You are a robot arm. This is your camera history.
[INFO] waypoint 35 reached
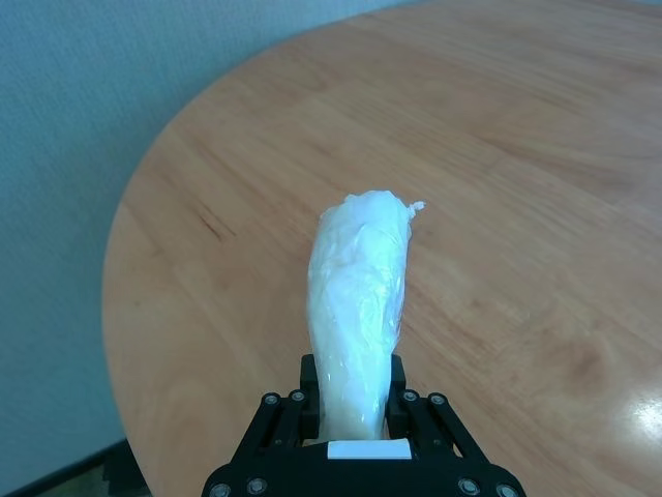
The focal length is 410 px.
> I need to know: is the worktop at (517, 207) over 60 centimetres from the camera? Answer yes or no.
No
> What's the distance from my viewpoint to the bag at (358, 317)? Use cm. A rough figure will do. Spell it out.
Sixteen centimetres
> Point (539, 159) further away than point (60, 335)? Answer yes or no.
No
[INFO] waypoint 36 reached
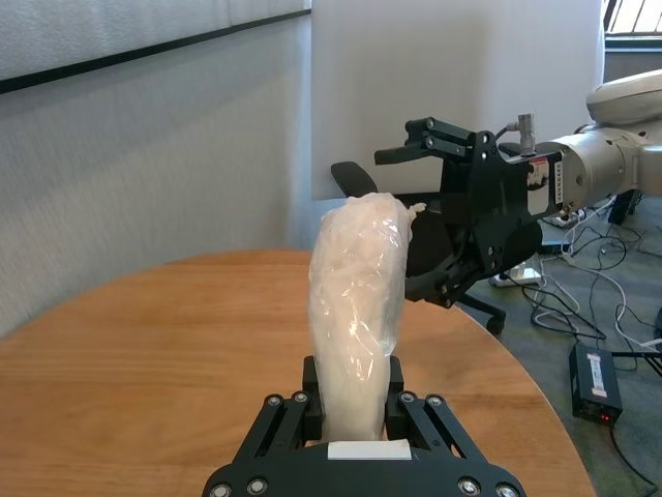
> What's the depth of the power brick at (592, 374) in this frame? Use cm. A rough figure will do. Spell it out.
One hundred twenty centimetres
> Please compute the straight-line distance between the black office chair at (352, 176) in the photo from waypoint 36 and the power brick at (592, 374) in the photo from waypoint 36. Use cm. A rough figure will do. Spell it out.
Ninety-two centimetres
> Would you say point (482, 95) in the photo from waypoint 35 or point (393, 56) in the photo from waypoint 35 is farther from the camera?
Point (393, 56) in the photo from waypoint 35
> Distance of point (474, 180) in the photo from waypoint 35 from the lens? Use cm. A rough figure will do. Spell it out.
Twenty-seven centimetres
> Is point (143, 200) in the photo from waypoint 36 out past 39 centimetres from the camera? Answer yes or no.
Yes
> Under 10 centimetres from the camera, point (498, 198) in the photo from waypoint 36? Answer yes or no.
No
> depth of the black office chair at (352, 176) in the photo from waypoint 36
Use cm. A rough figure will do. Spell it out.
One hundred eighteen centimetres
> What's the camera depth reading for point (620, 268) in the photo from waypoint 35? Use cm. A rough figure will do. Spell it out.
Twenty-two centimetres
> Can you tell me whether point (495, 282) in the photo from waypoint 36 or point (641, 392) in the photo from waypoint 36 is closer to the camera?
Point (641, 392) in the photo from waypoint 36
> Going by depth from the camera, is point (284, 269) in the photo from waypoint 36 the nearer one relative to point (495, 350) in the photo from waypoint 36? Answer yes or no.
No
